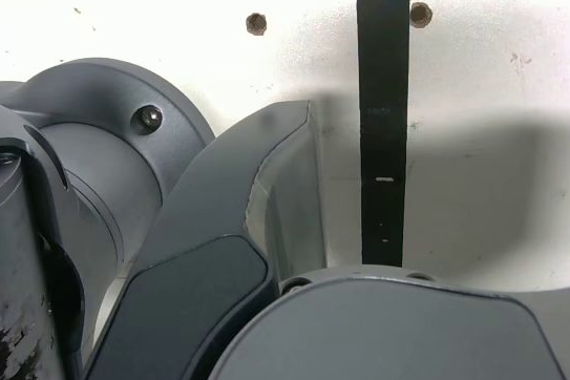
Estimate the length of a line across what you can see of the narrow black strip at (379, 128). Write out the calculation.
Real size ≈ 2.0 cm
Endpoints: (360, 128), (406, 128)
Apparent size = 406 - 360 = 46 px
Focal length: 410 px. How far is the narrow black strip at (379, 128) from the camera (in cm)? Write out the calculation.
Depth = focal length × real size / apparent size = 410 × 2.0 / 46 = 17.8 cm
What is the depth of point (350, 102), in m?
0.173
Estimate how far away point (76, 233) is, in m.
0.122
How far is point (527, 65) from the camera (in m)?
0.158
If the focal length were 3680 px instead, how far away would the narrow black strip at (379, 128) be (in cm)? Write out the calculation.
Depth = focal length × real size / apparent size = 3680 × 2.0 / 46 = 160.0 cm
